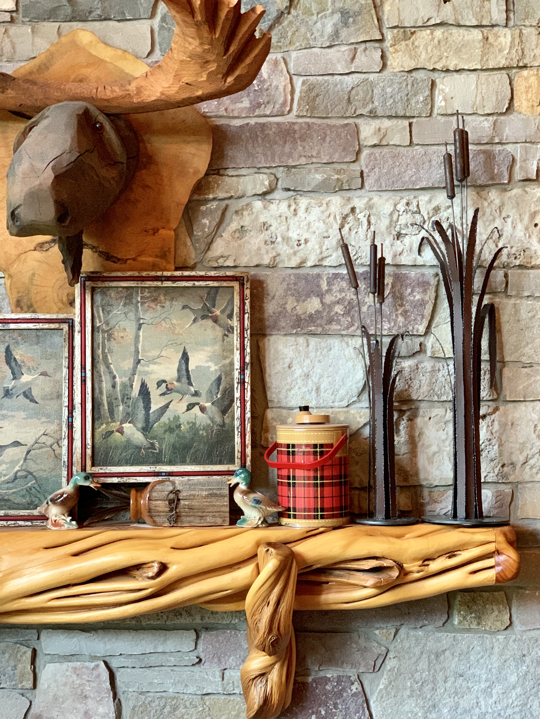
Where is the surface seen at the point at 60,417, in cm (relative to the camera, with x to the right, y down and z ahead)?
(-44, 12, 134)

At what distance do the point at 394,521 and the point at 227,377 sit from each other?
45cm

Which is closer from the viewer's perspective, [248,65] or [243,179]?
[248,65]

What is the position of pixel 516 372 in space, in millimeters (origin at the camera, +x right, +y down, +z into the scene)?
(539, 29, 1386)

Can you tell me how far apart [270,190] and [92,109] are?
40 cm

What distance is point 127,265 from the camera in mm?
1376

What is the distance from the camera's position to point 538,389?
1.38 metres

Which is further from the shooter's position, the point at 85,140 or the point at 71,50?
the point at 71,50

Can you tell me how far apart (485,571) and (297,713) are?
0.50 metres

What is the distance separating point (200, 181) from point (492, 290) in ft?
2.26

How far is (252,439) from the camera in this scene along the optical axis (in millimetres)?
1382

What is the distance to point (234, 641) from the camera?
4.34ft

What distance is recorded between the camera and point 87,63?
54.6 inches

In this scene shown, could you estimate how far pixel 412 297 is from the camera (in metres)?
1.40

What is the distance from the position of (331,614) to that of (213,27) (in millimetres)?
1159

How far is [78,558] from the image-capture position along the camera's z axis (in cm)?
114

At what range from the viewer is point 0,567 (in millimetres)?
1133

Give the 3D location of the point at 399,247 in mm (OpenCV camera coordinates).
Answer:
(289, -249, 1407)

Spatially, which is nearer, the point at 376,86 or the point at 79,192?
the point at 79,192

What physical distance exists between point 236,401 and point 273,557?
0.36m

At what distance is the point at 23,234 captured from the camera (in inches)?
45.2
